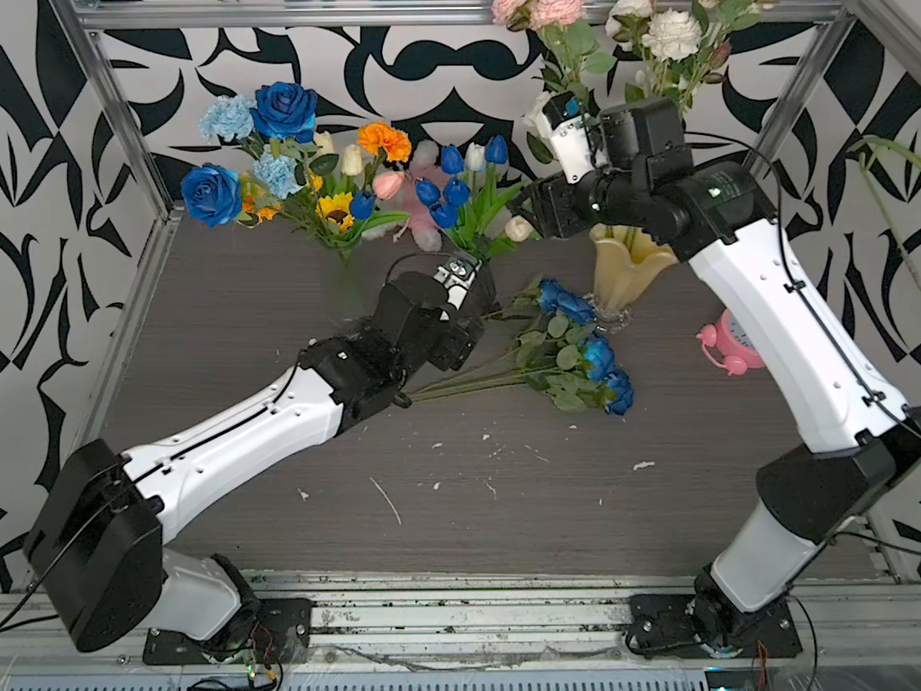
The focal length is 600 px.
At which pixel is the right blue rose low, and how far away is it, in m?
(620, 399), 0.911 m
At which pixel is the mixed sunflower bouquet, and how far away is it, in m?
(266, 153), 0.668 m
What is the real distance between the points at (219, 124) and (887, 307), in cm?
96.8
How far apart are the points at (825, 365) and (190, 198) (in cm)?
57.4
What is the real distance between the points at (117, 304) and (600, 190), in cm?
89.9
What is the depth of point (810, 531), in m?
0.485
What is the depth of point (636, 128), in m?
0.547
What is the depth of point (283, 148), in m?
0.666
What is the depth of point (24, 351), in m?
0.855
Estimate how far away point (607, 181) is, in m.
0.616
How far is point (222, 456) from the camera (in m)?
0.473
